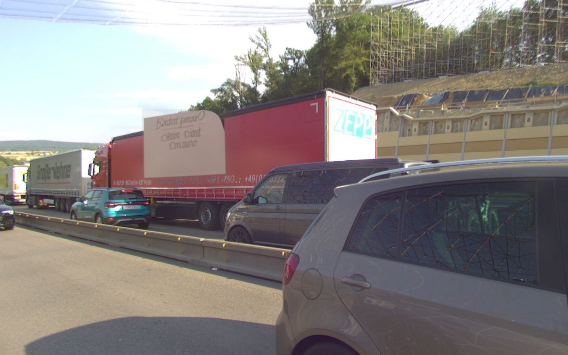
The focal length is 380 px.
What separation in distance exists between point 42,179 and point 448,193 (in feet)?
113

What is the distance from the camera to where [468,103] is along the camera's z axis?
52.8 meters

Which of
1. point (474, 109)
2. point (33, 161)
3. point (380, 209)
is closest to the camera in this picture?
point (380, 209)

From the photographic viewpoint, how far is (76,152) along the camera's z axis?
24072 mm

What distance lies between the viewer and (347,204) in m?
2.16

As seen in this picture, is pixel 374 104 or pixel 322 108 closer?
pixel 322 108

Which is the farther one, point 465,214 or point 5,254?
point 5,254

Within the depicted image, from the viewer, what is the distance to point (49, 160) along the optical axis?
2894 centimetres

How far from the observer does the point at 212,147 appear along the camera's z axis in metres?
13.5

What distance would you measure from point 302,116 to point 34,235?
10.1 metres

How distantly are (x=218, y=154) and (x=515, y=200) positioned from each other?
477 inches

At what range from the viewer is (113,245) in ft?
33.4

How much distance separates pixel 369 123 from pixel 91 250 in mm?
8275

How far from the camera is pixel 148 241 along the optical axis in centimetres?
899

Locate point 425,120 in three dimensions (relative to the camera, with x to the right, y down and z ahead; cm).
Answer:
(2068, -808, 5462)

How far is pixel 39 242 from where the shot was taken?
11.5m

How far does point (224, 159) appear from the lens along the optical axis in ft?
42.6

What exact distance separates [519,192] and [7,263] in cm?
949

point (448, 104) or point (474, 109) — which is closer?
point (474, 109)

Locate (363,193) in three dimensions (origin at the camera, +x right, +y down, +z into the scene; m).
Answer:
(0.48, 0.09, 2.27)

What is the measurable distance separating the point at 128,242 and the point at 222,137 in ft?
15.7

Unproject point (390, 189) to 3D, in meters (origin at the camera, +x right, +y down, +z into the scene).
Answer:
(0.60, 0.07, 2.10)

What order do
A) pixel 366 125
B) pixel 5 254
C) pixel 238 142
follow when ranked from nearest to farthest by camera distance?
pixel 5 254 → pixel 366 125 → pixel 238 142
